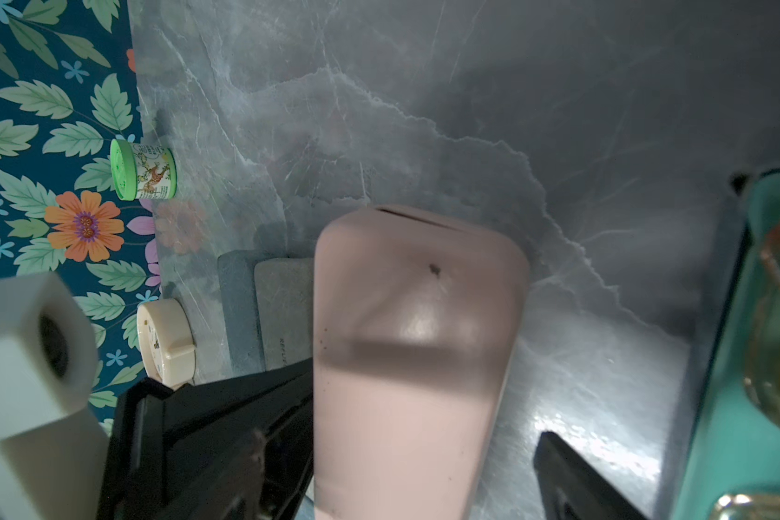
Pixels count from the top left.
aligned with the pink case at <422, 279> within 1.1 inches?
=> No
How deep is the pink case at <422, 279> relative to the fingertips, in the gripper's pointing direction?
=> 1.1 centimeters
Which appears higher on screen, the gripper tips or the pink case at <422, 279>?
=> The pink case at <422, 279>
